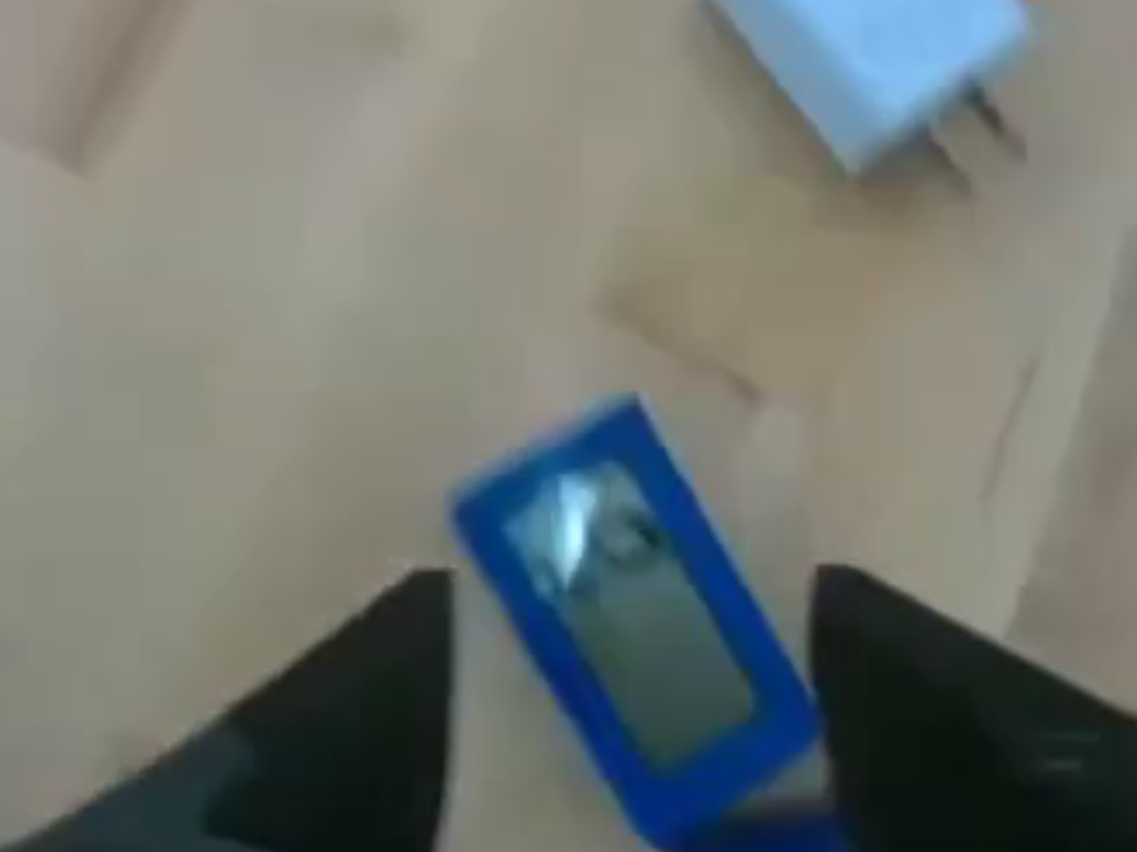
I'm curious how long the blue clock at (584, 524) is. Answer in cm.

6.2

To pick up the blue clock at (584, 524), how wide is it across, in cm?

3.5

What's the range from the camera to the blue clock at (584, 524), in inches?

7.0

